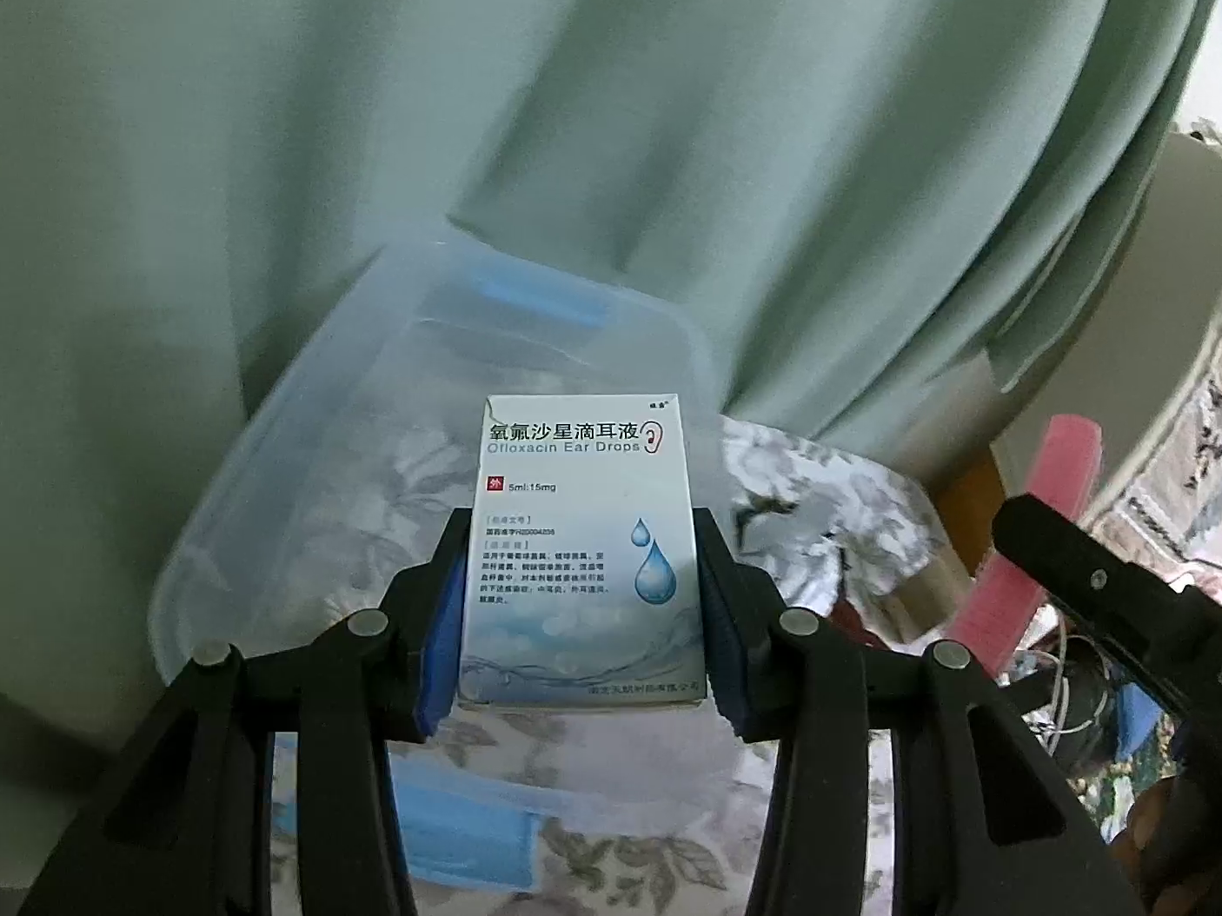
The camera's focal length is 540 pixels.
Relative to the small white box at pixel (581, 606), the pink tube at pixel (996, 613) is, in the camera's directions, 11.7cm to the right, 2.2cm down and 0.9cm forward.
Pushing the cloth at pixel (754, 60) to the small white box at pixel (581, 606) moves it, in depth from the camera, closer
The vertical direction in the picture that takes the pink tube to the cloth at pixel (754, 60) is up.
